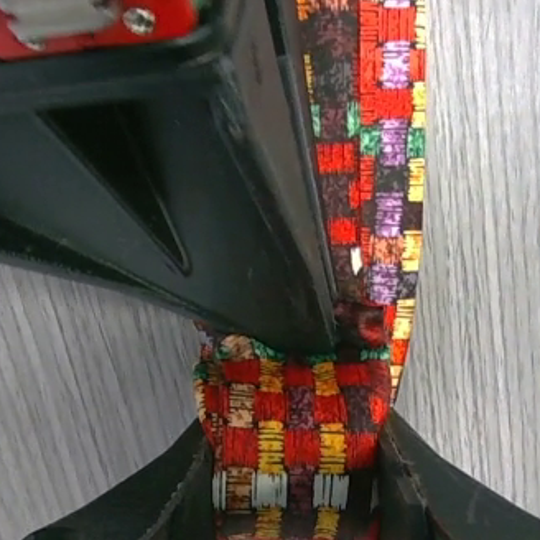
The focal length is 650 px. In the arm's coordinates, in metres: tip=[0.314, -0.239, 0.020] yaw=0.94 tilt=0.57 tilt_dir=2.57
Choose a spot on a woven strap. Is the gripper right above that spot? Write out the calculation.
Woven strap: pixel (290, 423)
Where the gripper would land: (304, 415)
Error right in the image ~ -0.001 m
Error up in the image ~ 0.012 m
Image right, in the arm's axes = (cos(yaw), sin(yaw)) = (cos(0.94), sin(0.94)) = (0.590, 0.808)
Image up, in the arm's axes = (-sin(yaw), cos(yaw)) = (-0.808, 0.590)
Move = error right * image right + error up * image up = -0.001 * (0.590, 0.808) + 0.012 * (-0.808, 0.590) = (-0.010, 0.006) m
Target = tip + move = (0.314, -0.239) + (-0.010, 0.006) = (0.304, -0.233) m
Length of the move = sqrt((-0.010)**2 + 0.006**2) = 0.012 m
Lined up (within 0.02 m)? 0.012 < 0.02, so yes
